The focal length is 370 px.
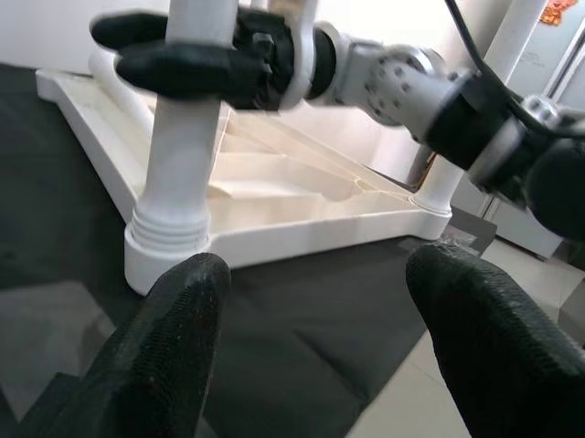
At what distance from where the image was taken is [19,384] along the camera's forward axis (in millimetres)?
168

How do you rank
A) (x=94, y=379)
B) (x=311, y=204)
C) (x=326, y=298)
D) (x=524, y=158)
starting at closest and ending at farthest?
(x=94, y=379), (x=524, y=158), (x=326, y=298), (x=311, y=204)

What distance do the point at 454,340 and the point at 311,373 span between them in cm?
16.2

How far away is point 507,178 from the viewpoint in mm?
242

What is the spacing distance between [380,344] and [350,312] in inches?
1.33

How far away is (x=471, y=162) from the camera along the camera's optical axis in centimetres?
25.6

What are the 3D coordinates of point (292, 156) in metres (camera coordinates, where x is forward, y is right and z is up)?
(0.555, -0.005, 0.093)

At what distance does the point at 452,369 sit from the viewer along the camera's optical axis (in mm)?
78

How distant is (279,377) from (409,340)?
112 mm

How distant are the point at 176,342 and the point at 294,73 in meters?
0.216

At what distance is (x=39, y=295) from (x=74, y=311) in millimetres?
24

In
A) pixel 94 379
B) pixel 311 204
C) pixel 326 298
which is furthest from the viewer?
pixel 311 204

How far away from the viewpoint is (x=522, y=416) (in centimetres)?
6.0

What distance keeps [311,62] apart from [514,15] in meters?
0.316

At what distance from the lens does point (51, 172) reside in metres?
0.339

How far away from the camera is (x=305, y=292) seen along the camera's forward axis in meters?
0.294

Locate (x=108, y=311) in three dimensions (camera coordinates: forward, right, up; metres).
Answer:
(0.218, -0.110, -0.054)

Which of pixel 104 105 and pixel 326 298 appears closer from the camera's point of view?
pixel 326 298

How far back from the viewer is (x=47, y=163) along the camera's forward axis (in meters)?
0.351

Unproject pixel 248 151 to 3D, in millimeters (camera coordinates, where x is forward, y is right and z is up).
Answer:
(505, -64, 92)

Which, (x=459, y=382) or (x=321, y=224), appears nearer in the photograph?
(x=459, y=382)

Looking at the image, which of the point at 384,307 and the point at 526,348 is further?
the point at 384,307

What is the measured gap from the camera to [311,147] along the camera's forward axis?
551 mm
